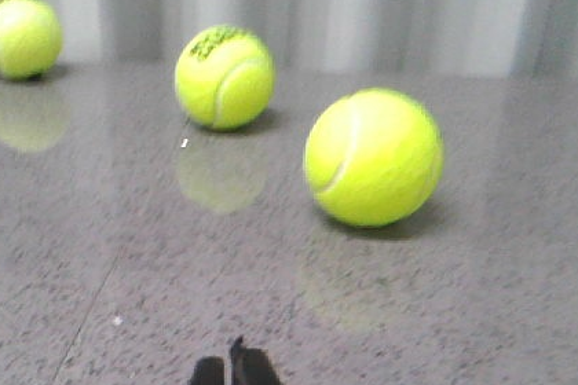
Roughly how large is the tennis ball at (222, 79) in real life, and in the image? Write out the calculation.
True span ≈ 6.8 cm
Edge pixels: (188, 114), (260, 42)
Span in pixels = √((260 − 188)² + (114 − 42)²) = 102 px
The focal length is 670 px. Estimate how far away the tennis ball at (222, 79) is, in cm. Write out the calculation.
Depth = focal length × true span / span in pixels = 670 × 6.8 / 102 = 44.7 cm
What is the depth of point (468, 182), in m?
0.39
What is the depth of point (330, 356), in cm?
24.4
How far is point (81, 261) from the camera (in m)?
0.31
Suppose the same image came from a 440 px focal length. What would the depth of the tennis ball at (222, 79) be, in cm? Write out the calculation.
Depth = focal length × true span / span in pixels = 440 × 6.8 / 102 = 29.3 cm
